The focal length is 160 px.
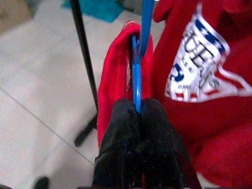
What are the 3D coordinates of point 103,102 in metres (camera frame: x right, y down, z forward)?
(-0.019, 0.009, 0.136)

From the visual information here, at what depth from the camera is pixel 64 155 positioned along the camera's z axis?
2.444 ft

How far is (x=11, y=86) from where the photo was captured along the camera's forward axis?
0.933 meters

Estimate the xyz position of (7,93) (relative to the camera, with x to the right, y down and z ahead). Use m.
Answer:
(-0.681, 0.008, 0.905)

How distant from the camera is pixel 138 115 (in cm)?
8.4

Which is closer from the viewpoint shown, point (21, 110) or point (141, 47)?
point (141, 47)

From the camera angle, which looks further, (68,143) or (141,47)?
(68,143)

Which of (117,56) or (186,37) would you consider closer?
(117,56)

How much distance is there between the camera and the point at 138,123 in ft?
0.245

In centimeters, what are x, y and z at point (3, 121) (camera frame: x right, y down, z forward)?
(-63.6, 14.9, 82.1)

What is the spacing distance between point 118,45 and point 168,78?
304mm

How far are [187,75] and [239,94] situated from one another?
0.111 metres

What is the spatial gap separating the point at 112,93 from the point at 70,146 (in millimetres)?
727

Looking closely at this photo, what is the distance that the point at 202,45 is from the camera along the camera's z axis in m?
0.304

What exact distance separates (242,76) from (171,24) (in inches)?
7.82

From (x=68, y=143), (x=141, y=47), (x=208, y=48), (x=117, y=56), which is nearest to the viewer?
(x=141, y=47)

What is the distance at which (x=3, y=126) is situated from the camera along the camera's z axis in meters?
0.805

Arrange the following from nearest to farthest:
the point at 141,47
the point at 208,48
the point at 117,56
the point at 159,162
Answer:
1. the point at 159,162
2. the point at 141,47
3. the point at 117,56
4. the point at 208,48

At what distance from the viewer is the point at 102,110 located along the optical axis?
0.447 ft

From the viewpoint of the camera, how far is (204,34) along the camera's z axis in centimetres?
29.4

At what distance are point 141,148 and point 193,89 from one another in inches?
12.71

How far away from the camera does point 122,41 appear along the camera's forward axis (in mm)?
133

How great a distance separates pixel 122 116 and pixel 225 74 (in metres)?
0.272
